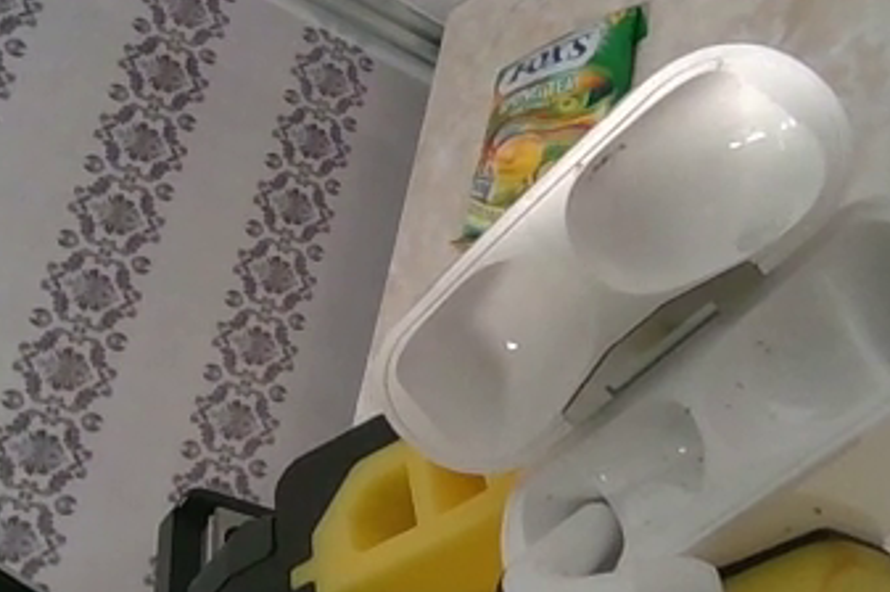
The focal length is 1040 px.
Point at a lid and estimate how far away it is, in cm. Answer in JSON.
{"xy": [714, 170], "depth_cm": 10.8}
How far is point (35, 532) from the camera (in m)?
0.705
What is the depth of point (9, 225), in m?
0.726
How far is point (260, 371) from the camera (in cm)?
81.4
